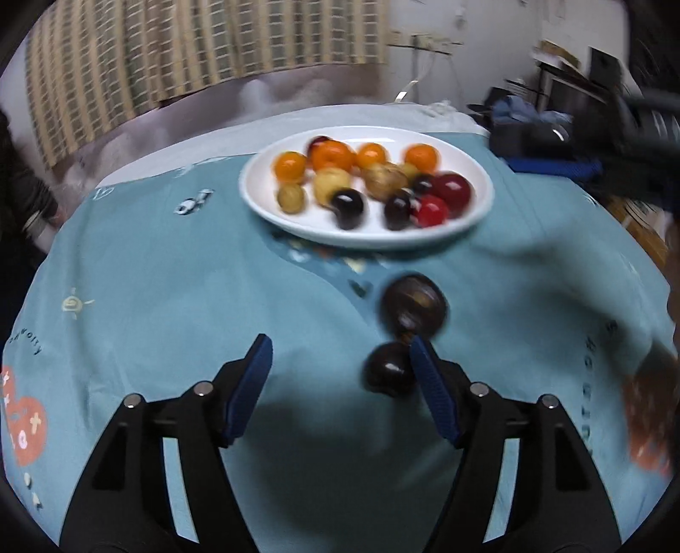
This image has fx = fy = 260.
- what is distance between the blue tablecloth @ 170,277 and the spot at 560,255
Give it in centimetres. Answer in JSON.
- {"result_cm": 35.8}
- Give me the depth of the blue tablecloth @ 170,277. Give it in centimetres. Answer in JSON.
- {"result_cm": 18.8}
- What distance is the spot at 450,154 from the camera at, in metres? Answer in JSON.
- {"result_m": 0.281}
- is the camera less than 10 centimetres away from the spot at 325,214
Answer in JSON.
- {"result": false}
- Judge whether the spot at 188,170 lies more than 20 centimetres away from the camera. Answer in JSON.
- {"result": true}
